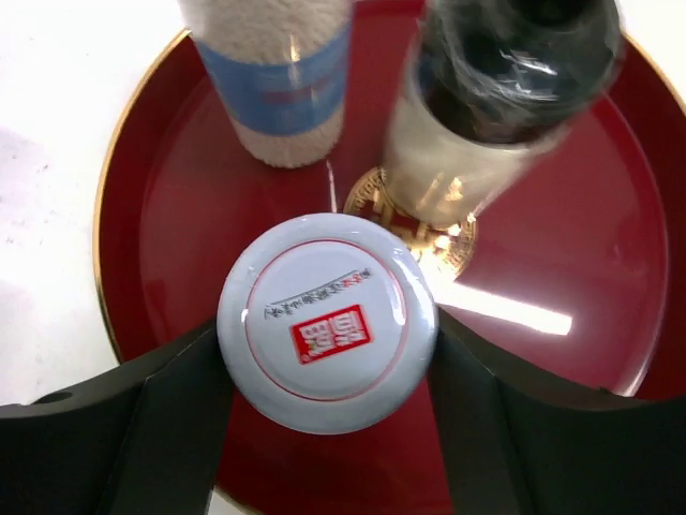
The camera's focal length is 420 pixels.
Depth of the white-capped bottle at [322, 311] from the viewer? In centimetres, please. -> Around 11.3 cm
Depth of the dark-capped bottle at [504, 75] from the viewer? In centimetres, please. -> Around 11.6 cm
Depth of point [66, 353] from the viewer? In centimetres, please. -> Around 20.6 cm
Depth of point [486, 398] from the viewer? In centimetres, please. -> Around 7.9 cm
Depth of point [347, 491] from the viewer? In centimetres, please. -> Around 19.4 cm
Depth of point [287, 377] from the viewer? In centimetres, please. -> Around 11.1 cm
